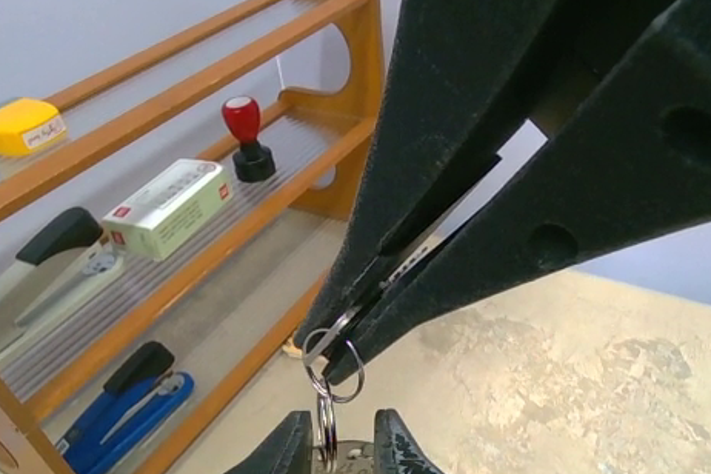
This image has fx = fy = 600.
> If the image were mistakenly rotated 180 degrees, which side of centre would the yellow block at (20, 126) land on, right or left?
right
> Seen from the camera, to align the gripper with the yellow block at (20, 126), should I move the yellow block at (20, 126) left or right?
right
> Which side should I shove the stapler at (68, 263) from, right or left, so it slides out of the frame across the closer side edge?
right
